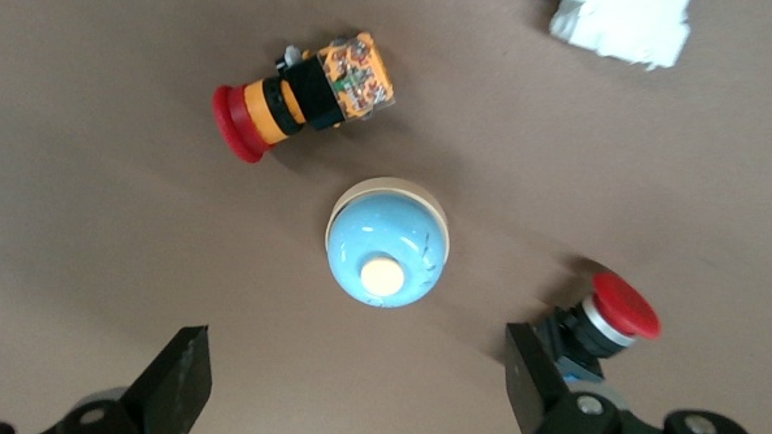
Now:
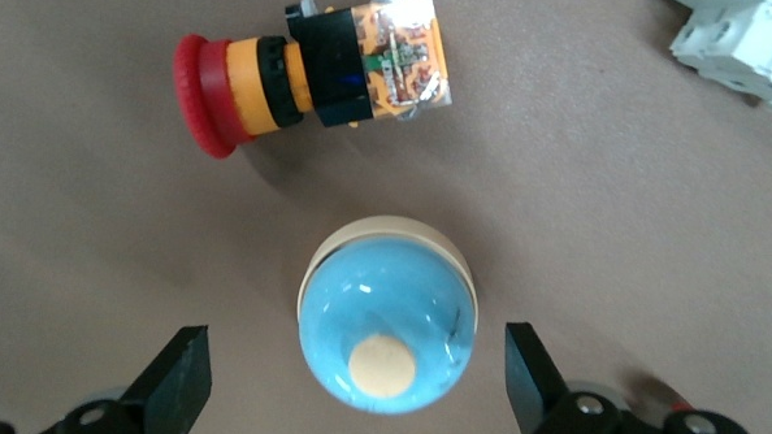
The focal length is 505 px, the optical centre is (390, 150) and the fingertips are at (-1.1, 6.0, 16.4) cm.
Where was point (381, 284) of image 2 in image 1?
[376, 224]
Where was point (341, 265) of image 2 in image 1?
[349, 216]
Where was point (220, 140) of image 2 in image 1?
[251, 152]
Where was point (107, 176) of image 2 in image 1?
[182, 184]
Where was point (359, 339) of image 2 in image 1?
[366, 261]
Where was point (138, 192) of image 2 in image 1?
[205, 191]
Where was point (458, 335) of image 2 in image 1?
[430, 250]
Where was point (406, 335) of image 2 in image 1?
[395, 255]
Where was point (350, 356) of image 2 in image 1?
[361, 272]
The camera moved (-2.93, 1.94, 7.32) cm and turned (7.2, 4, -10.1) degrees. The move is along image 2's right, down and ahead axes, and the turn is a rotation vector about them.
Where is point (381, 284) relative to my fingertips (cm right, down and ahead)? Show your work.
In image 1: (376, 224)
Lens distortion: small
Without the rotation = (376, 224) rotated by (-7.2, -4, 10.1) degrees = (321, 284)
Shift in x = 321 - 381 = -60 px
Pixels from centre = 321 - 390 = -69 px
Depth = (focal length * move right - pixels from centre * move ahead) / shift = (505 * (-2.93) - (-69) * 7.32) / (-60) = (-1479.65 - (-505.08)) / (-60) = -974.57 / (-60) = 16.2 cm
Right of the camera = (x - centre x) * depth / focal length = (381 - 390) * 16.2 / 505 = -0.3 cm
Down from the camera = (y - centre y) * depth / focal length = (284 - 150) * 16.2 / 505 = 4.3 cm
From the fingertips = (right, down, depth) - fingertips = (-0.3, 4.3, 16.2) - (-1.1, 6.0, 16.4) = (0.8, -1.7, -0.2) cm
Is that point where the fingertips would close? maybe
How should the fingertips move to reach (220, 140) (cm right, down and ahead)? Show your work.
In image 1: (251, 152)
Lens distortion: small
Without the rotation = (251, 152) rotated by (-7.2, -4, 10.1) degrees = (208, 188)
Shift in y = 188 - 140 = 48 px
Pixels from centre = 188 - 150 = 38 px
Depth = (focal length * move down - pixels from centre * move ahead) / shift = (505 * 1.94 - 38 * 7.32) / 48 = (979.7 - 278.16) / 48 = 701.54 / 48 = 14.6 cm
Right of the camera = (x - centre x) * depth / focal length = (220 - 390) * 14.6 / 505 = -4.9 cm
Down from the camera = (y - centre y) * depth / focal length = (140 - 150) * 14.6 / 505 = -0.3 cm
From the fingertips = (right, down, depth) - fingertips = (-4.9, -0.3, 14.6) - (-1.1, 6.0, 16.4) = (-3.8, -6.3, -1.8) cm
Is that point where the fingertips would close? no
